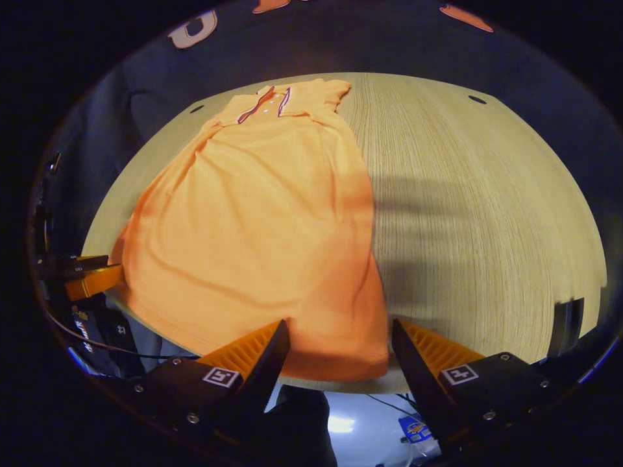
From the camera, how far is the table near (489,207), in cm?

Approximately 15.2 centimeters.

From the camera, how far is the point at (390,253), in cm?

Approximately 15.4 centimeters.

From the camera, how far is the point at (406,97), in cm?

Approximately 29.5 centimeters.

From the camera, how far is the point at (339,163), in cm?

Approximately 20.3 centimeters.

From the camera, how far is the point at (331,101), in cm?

Approximately 28.9 centimeters.

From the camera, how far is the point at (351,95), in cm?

Approximately 31.8 centimeters.

